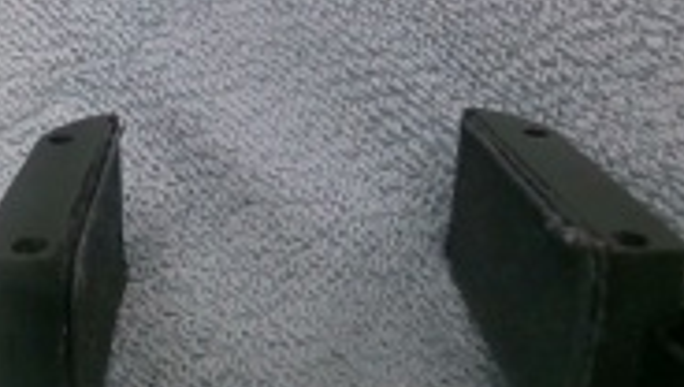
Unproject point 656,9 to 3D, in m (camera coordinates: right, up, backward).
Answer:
(0.044, 0.026, -0.121)

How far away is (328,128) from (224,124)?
1.7 cm

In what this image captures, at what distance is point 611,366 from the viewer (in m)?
0.08

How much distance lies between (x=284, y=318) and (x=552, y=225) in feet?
0.13

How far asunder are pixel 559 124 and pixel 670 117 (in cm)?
1.3

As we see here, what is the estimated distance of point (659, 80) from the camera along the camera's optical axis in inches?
4.48

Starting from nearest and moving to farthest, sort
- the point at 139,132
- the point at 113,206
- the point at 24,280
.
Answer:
the point at 24,280 → the point at 113,206 → the point at 139,132

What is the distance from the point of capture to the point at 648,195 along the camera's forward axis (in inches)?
4.11

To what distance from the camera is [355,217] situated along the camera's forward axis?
0.365 feet

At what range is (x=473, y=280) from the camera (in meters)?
0.10

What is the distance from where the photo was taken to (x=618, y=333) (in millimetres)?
77

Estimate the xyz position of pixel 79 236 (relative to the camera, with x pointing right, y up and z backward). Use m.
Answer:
(-0.026, -0.004, -0.077)

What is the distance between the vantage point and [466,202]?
98 millimetres

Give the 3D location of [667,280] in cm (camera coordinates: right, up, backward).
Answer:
(2.8, -0.7, -7.6)

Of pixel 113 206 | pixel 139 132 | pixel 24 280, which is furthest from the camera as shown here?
pixel 139 132

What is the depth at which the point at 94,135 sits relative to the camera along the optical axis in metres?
0.10

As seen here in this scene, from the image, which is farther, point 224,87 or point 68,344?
point 224,87

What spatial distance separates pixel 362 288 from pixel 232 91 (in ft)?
0.14

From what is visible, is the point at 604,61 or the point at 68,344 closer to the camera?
the point at 68,344

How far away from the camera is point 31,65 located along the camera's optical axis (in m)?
0.14

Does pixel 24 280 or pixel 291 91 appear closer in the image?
pixel 24 280

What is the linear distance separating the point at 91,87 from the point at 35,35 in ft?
0.07

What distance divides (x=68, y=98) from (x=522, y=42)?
75 mm
